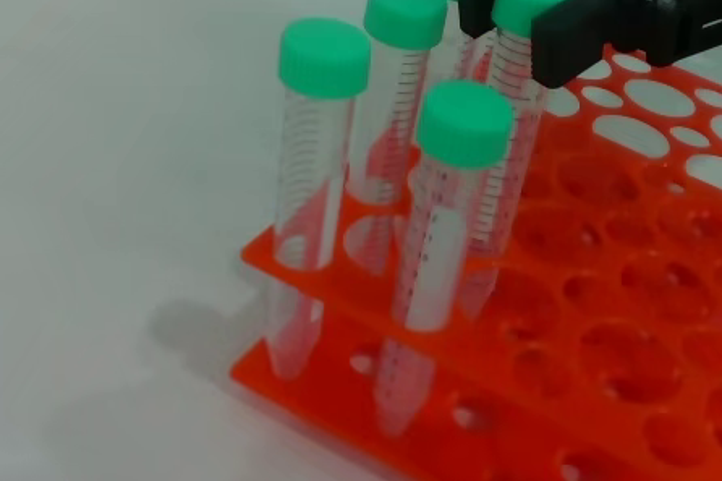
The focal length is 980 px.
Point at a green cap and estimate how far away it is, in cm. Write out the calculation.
Position in the image: (326, 54)
Edges: (280, 58), (369, 58)
Span in pixels = 369 - 280 = 89 px
Physical span ≈ 2.0 cm
Distance from the camera = focal length · physical span / span in pixels = 980 · 2.0 / 89 = 22.0 cm
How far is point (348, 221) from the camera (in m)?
0.275
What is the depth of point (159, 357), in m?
0.290
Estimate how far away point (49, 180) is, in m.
0.340
